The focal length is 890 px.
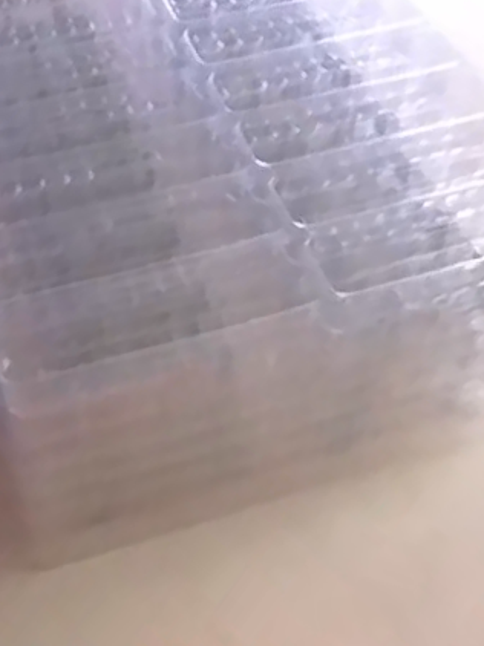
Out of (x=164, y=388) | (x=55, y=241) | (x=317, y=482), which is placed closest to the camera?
(x=164, y=388)

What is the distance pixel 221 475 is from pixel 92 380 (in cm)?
11.8

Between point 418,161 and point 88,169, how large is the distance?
8.19 inches

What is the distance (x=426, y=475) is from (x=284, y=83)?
0.911 feet

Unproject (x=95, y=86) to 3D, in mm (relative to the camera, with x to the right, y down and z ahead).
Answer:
(-101, -163, 603)

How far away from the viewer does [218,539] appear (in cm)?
53.6

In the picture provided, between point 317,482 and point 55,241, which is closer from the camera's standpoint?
point 55,241

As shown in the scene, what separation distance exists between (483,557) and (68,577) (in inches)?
9.71

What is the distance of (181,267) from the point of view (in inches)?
19.78

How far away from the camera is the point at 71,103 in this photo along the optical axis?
59.0 centimetres

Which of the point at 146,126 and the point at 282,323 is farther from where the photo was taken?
the point at 146,126

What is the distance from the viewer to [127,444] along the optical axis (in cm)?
46.2

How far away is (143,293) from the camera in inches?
19.33

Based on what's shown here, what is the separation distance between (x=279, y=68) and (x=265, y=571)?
334 millimetres

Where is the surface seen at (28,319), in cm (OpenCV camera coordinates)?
(-11.5, -0.2, 47.5)

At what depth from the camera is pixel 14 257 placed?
19.58 inches

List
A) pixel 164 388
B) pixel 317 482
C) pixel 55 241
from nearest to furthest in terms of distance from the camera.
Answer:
pixel 164 388 → pixel 55 241 → pixel 317 482

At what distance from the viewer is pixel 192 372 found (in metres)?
0.458

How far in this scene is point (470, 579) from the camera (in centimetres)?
54.2

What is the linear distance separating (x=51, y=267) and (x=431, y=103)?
0.904 ft

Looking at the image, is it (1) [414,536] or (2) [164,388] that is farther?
(1) [414,536]

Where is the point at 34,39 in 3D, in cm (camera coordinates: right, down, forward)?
(-15.4, -21.0, 64.5)

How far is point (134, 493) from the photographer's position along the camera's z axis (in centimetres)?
50.5
